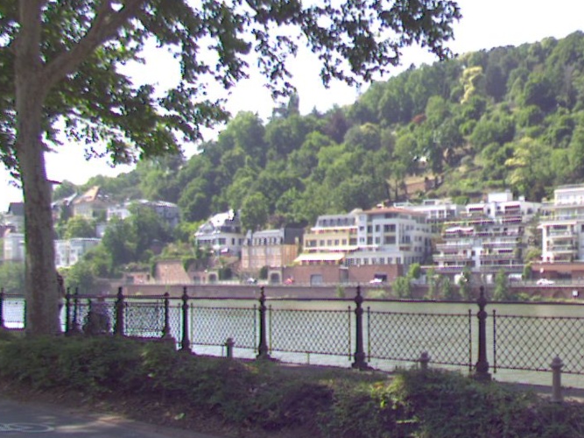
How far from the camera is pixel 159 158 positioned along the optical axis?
99.7ft

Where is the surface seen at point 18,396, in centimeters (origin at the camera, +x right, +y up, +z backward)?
(-363, -235, -1255)

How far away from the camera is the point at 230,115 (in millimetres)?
27880

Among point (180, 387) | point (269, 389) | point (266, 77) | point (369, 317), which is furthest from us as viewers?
point (266, 77)

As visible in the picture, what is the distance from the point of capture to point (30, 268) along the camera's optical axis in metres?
17.6

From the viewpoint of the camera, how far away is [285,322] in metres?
15.0

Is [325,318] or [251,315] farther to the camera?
[251,315]

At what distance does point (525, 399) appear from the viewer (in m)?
10.0

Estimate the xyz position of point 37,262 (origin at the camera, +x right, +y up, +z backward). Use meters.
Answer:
(-4.71, -0.82, -17.58)

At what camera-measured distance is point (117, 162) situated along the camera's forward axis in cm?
2961

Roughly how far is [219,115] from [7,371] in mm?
15421

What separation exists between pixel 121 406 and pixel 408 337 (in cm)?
424

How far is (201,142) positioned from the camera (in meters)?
27.4

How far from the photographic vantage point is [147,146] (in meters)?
30.2

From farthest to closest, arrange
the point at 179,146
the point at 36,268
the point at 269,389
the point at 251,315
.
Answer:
the point at 179,146, the point at 36,268, the point at 251,315, the point at 269,389

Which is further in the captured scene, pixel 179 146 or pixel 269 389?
pixel 179 146

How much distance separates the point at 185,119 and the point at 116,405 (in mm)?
17202

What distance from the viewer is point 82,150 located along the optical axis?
32.2 metres

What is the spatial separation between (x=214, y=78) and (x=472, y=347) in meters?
13.5

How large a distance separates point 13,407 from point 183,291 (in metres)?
6.24

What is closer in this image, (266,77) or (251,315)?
(251,315)

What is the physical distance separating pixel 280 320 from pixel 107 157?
1722cm

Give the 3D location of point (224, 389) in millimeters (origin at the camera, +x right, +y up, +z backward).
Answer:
(-669, -1716, -9231)
